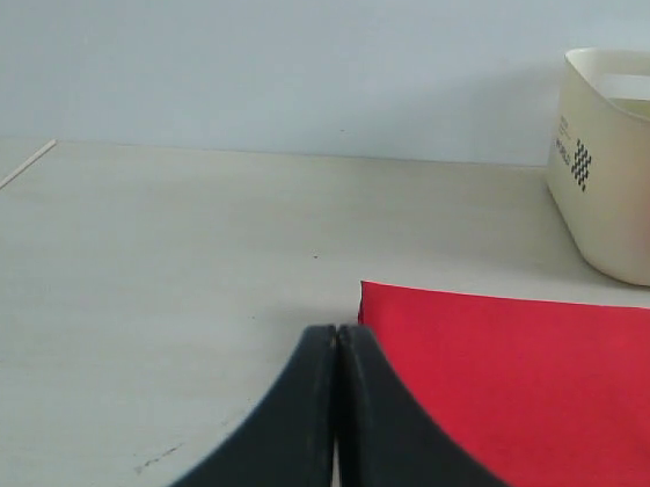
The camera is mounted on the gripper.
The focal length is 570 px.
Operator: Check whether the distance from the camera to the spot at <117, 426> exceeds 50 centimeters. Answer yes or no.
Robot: No.
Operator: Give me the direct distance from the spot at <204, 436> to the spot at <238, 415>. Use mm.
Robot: Around 23 millimeters.
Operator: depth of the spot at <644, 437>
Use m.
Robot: Around 0.329 meters.
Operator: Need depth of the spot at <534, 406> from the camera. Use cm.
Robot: Around 34.6 centimeters.
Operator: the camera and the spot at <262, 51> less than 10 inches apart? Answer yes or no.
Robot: No.
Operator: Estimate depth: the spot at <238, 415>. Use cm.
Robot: Around 35.1 centimeters.
